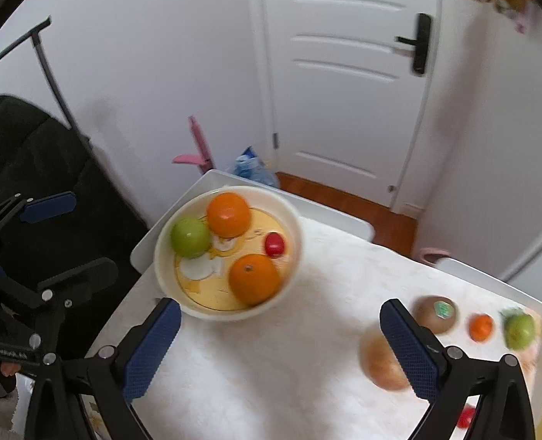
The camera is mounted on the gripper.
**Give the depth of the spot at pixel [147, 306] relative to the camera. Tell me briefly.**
The range from the camera to the spot at pixel [147, 306] is 26.9 cm.

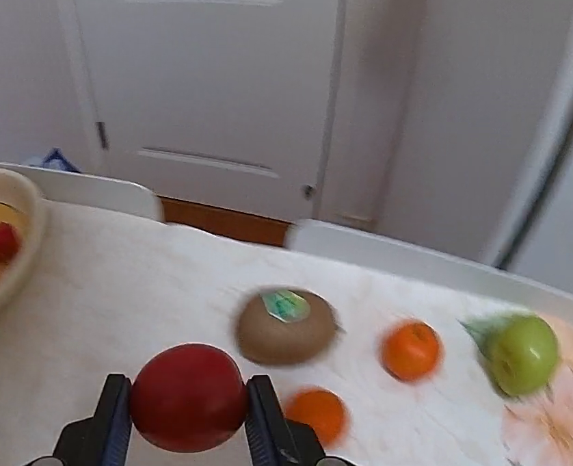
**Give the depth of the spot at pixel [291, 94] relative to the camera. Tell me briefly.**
The range from the camera to the spot at pixel [291, 94] is 113.5 cm.

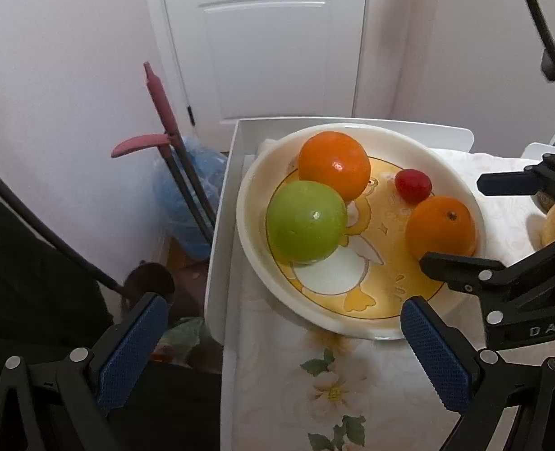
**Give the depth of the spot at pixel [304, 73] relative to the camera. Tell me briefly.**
The range from the camera to the spot at pixel [304, 73] is 101.8 cm.

